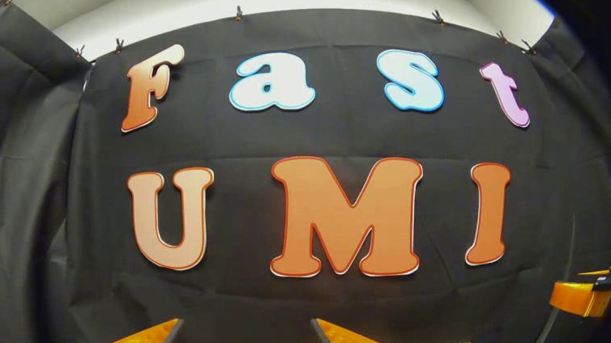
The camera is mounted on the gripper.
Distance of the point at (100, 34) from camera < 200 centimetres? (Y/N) Y
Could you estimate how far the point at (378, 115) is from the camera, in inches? 24 inches
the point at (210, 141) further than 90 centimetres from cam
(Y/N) N
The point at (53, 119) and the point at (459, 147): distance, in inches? 48 inches
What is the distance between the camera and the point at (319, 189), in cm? 59 centimetres
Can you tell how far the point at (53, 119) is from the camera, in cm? 55 centimetres
